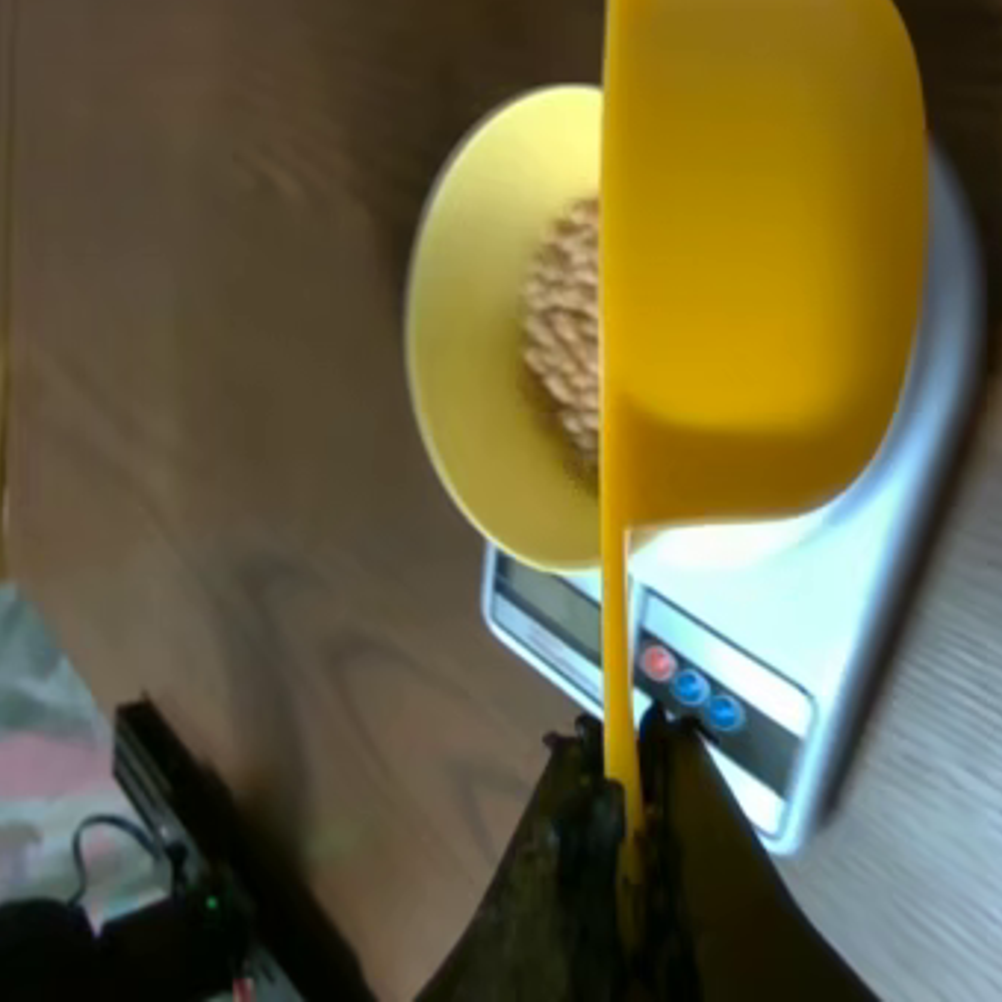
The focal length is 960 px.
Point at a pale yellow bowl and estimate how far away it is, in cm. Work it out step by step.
Location: (523, 172)
Edges: (501, 546), (504, 107)
Size in the image = √((504 - 501)² + (546 - 107)²) = 439 px
Real size ≈ 11.4 cm
Distance from the camera = focal length · real size / size in the image = 960 · 11.4 / 439 = 24.9 cm
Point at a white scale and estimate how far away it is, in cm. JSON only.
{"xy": [770, 602], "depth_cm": 27.0}
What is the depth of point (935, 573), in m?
0.259
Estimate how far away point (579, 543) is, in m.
0.248
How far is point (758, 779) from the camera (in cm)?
28.5
